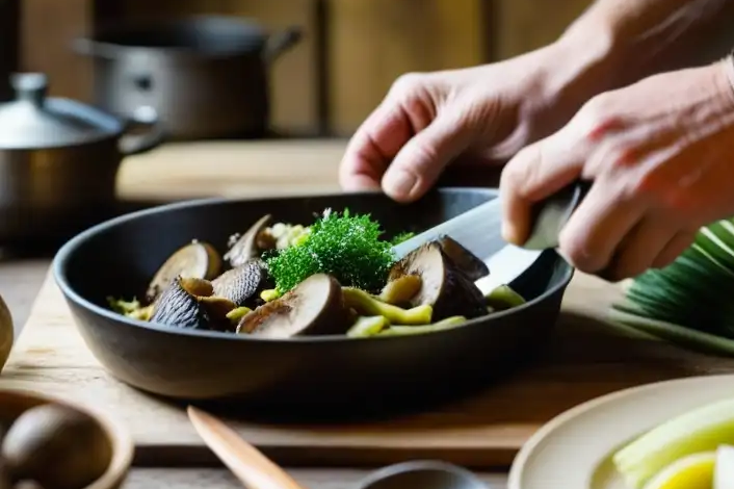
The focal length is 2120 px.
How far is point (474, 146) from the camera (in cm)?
135.9
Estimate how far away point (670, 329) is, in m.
1.201
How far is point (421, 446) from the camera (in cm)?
103.5
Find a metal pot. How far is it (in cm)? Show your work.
Position in the image: (189, 74)
Edge pixels: (75, 49), (268, 80)
Size in the image = √((268 - 75)² + (80 - 49)²) = 195 px
Physical size ≈ 17.0 cm
Distance = focal length × physical size / size in the image = 2120 × 17.0 / 195 = 184.8 cm
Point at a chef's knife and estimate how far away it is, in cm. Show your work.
Position in the image: (493, 241)
Edge pixels: (395, 256), (582, 199)
Size in the image = √((582 - 395)² + (256 - 199)²) = 195 px
Physical size ≈ 11.3 cm
Distance = focal length × physical size / size in the image = 2120 × 11.3 / 195 = 122.9 cm
